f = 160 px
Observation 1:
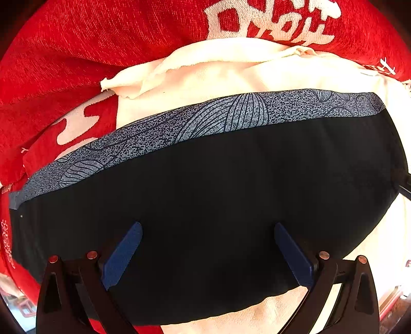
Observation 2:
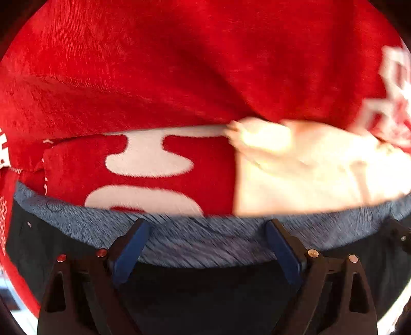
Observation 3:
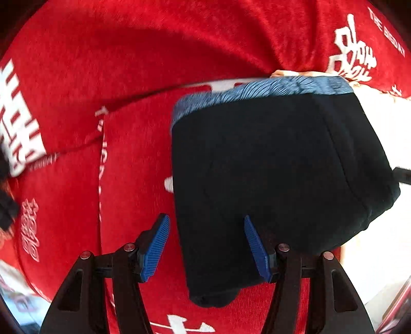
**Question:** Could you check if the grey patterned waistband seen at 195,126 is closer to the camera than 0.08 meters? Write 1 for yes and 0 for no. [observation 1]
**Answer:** 0

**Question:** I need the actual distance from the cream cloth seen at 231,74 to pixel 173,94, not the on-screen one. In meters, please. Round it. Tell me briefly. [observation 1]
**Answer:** About 0.07 meters, straight-line.

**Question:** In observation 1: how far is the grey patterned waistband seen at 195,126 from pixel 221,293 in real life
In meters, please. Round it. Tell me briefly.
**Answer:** Looks like 0.14 meters.

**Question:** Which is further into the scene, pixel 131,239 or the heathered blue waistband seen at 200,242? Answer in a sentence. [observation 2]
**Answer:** That would be the heathered blue waistband seen at 200,242.

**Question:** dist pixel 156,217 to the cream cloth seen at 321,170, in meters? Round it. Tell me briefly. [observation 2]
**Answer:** Around 0.16 meters, point to point.

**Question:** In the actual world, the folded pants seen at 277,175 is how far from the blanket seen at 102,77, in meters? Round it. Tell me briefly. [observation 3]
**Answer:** Just about 0.32 meters.

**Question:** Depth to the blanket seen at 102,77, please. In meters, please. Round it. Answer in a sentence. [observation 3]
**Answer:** The camera is 0.20 meters from the blanket seen at 102,77.

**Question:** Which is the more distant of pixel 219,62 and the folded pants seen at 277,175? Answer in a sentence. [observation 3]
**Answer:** Pixel 219,62 is deeper.

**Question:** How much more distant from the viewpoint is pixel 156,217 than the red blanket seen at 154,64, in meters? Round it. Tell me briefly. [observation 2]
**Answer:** Approximately 0.05 meters.

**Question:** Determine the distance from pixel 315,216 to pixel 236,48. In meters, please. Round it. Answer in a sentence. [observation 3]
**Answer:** That's roughly 0.27 meters.

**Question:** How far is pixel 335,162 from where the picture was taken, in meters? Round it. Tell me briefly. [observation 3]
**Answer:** 0.12 meters from the camera.

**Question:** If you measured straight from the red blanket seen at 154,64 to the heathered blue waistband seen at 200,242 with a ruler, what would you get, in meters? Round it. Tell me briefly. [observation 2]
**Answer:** Just about 0.14 meters.

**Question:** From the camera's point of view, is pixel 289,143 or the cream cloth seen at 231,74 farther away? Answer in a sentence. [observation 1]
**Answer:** The cream cloth seen at 231,74 sits farther back.

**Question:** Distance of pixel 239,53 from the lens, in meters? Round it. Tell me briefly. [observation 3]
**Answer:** Looks like 0.21 meters.

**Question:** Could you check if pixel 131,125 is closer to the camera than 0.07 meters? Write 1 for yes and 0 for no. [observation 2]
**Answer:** 0

